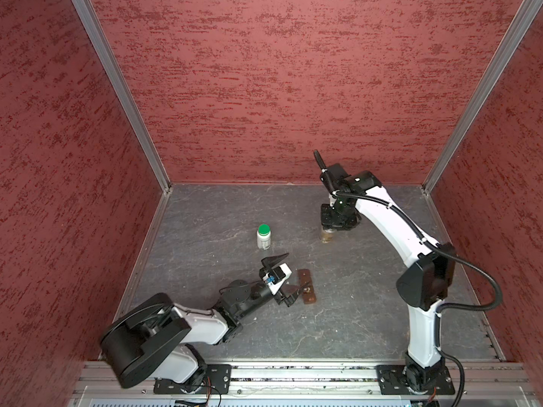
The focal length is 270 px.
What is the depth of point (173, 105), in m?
0.983
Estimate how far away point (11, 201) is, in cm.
56.7
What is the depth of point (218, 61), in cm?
84.9
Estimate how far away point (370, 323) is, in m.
0.863
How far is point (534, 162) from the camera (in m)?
0.741
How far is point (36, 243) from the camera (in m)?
0.625
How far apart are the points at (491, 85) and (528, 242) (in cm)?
51.0
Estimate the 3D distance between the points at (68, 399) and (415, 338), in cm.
90.7
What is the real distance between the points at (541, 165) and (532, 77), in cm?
24.3
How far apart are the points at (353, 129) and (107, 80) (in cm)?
84.7
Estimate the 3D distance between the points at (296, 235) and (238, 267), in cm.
25.2
